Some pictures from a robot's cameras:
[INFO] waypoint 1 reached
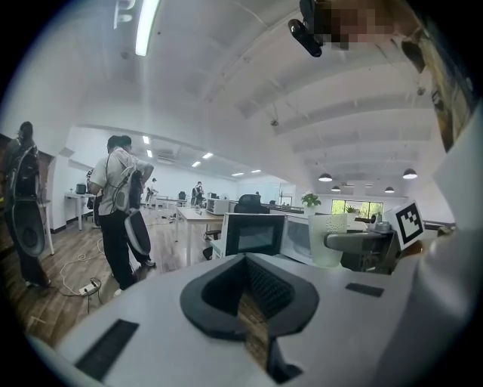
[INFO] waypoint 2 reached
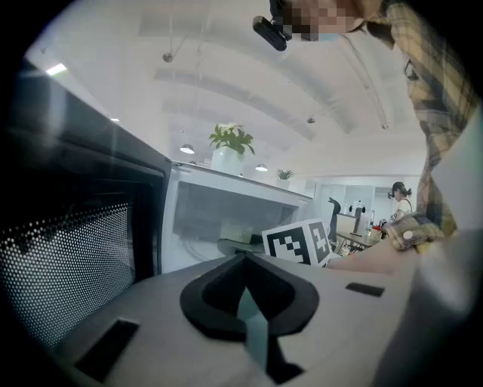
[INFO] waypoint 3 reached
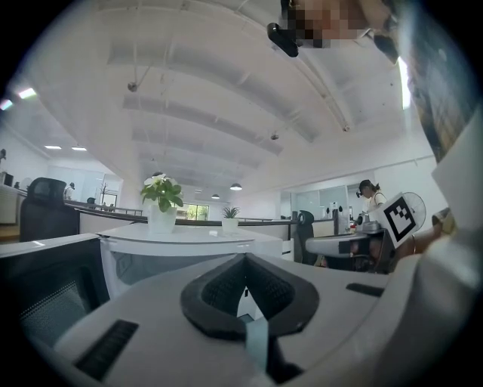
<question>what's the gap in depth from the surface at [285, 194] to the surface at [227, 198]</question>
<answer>97 cm.</answer>
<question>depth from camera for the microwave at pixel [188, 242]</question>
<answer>21 cm.</answer>
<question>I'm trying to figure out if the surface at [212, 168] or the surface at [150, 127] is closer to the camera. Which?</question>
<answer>The surface at [150, 127].</answer>
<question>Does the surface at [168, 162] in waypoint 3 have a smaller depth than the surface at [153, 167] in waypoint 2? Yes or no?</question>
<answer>No.</answer>
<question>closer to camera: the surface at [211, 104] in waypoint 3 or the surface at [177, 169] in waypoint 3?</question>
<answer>The surface at [211, 104] in waypoint 3.</answer>
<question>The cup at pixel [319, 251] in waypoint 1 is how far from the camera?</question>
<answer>16 cm.</answer>
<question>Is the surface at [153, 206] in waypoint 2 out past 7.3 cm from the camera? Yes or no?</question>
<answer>Yes.</answer>
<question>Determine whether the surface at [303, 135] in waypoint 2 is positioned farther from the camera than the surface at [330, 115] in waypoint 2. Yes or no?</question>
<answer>Yes.</answer>
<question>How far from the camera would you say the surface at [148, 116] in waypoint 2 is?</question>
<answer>250 cm.</answer>
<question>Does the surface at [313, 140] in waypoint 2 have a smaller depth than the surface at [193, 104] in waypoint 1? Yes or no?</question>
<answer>No.</answer>
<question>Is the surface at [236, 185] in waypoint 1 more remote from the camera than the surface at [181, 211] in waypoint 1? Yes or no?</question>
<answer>Yes.</answer>
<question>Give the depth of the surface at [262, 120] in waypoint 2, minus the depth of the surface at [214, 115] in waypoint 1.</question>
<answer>74 cm.</answer>
